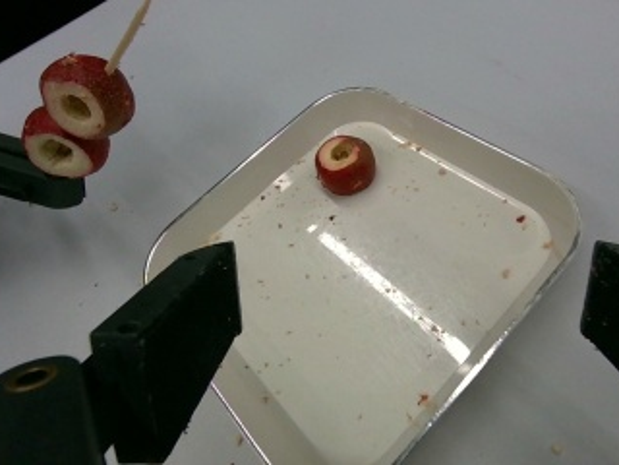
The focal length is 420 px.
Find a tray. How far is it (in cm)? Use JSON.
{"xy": [397, 274], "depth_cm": 17.9}
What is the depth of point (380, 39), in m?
0.276
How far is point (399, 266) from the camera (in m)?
0.181
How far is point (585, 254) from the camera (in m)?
0.168
